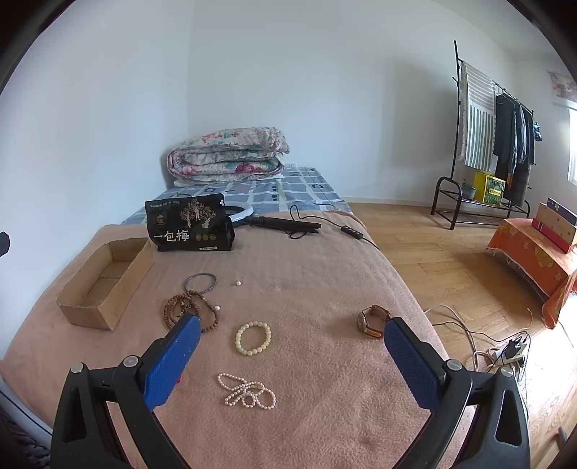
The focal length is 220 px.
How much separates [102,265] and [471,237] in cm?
216.5

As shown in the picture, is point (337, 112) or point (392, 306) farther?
point (337, 112)

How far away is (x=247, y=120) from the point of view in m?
1.495

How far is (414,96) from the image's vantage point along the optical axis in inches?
54.17

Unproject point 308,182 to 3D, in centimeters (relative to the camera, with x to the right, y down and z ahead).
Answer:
(10.8, -39.6, 125.0)

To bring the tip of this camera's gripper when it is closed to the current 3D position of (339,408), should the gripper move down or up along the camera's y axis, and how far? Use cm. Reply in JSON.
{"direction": "down", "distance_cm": 15.9}

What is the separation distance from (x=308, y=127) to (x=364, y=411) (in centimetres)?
177.8

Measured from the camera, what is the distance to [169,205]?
0.497m

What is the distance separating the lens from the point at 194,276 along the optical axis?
17.78 inches

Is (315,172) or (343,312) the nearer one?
(343,312)

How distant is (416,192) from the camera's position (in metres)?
1.844

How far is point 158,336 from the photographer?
30.4 centimetres

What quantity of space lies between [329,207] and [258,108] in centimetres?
117.2

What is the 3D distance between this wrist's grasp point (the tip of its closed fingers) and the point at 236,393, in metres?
0.195

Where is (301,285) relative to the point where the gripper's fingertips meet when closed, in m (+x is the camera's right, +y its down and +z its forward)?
(0.021, 0.031, 0.301)

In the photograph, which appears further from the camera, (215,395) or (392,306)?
(392,306)

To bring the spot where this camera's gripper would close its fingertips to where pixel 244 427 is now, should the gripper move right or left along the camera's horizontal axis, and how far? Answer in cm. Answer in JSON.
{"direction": "left", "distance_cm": 5.5}

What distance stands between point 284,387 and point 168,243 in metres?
0.468

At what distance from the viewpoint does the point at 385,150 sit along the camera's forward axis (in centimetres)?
165.1

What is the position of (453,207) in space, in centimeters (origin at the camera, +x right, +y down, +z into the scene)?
(169.1, -44.4, 181.9)

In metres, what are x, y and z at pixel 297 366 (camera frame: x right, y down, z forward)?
(0.010, 0.160, 0.278)

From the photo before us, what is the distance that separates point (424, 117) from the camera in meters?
1.467

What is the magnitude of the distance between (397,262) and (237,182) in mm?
1004

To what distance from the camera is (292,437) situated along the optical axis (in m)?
0.188

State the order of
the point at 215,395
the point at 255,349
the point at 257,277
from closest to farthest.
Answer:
the point at 215,395, the point at 255,349, the point at 257,277

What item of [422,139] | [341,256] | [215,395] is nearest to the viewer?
[215,395]

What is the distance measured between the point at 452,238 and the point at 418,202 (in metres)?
0.701
